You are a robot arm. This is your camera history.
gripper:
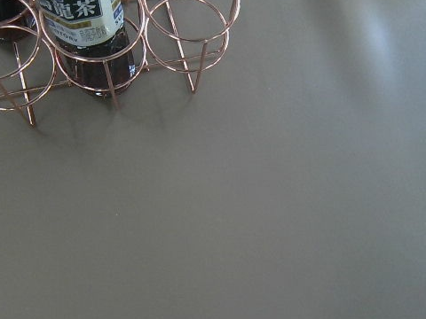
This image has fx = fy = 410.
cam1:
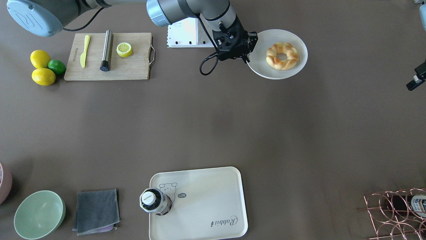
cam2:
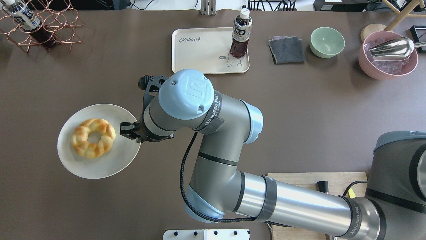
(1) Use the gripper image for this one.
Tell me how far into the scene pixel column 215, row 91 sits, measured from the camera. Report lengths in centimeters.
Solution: Its depth is about 47.6 centimeters.
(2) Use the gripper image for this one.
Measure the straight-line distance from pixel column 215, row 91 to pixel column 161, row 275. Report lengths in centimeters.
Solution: Somewhere around 21.3 centimeters.
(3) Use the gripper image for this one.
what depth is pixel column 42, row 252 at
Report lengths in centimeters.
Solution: It's about 40.9 centimeters away.
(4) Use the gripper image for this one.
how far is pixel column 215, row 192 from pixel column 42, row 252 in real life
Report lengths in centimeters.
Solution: The distance is about 18.6 centimeters.
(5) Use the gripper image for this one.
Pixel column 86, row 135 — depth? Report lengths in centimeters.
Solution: Around 44.5 centimeters.
